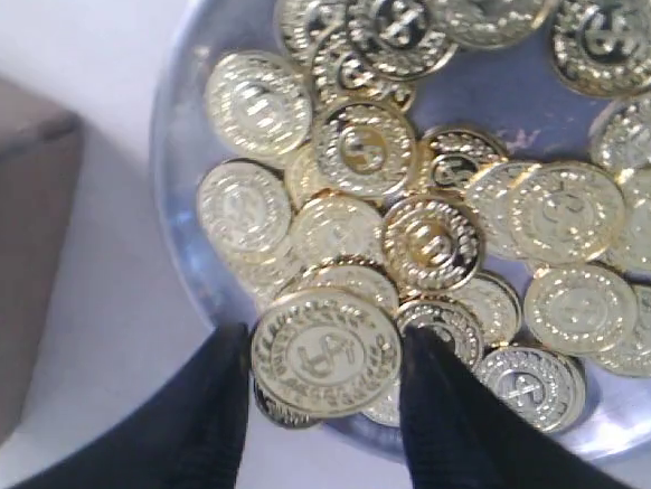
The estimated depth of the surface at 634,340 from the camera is 0.185 m.
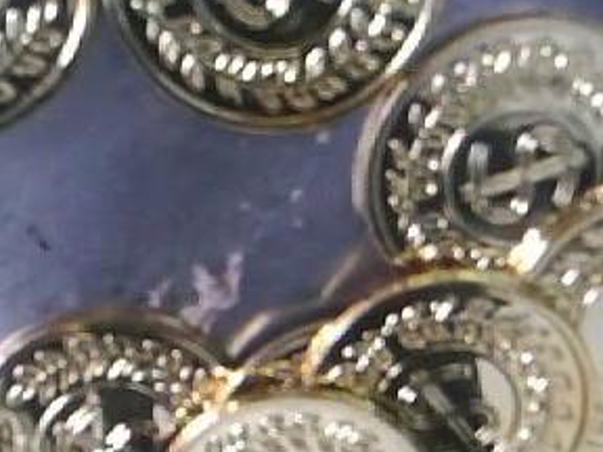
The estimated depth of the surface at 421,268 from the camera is 0.116 m.
